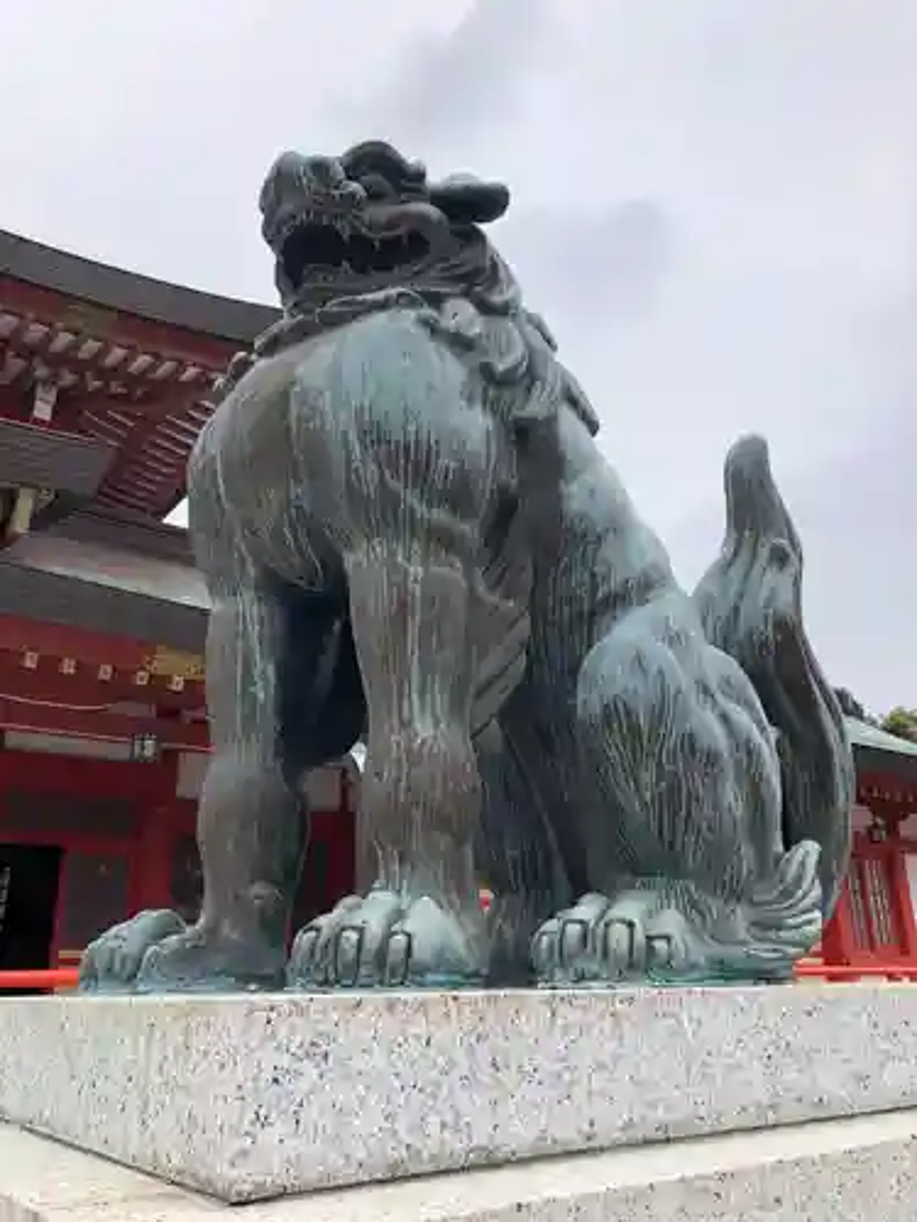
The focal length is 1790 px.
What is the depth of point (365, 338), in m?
3.144
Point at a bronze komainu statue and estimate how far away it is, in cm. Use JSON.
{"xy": [480, 648], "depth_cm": 317.6}
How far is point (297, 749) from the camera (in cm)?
326.0
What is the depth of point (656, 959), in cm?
294.5
